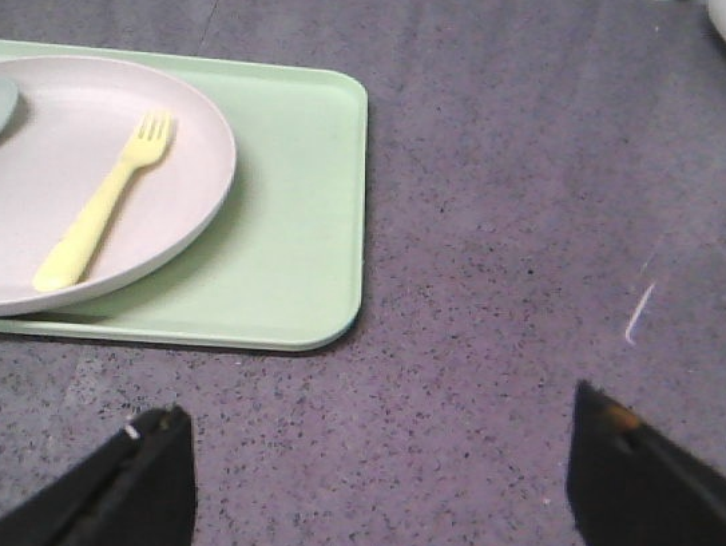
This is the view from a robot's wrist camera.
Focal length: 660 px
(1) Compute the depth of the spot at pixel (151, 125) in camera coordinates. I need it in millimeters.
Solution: 450 millimeters
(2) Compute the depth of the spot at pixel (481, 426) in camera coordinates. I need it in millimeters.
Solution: 311 millimeters
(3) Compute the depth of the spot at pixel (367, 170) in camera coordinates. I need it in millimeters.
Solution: 441 millimeters
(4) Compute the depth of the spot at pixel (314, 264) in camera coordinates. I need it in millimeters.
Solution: 373 millimeters
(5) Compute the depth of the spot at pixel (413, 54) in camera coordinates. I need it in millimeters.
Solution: 558 millimeters
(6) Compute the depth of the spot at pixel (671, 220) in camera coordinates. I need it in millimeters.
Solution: 429 millimeters
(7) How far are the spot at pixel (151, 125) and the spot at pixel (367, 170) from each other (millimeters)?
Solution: 150 millimeters
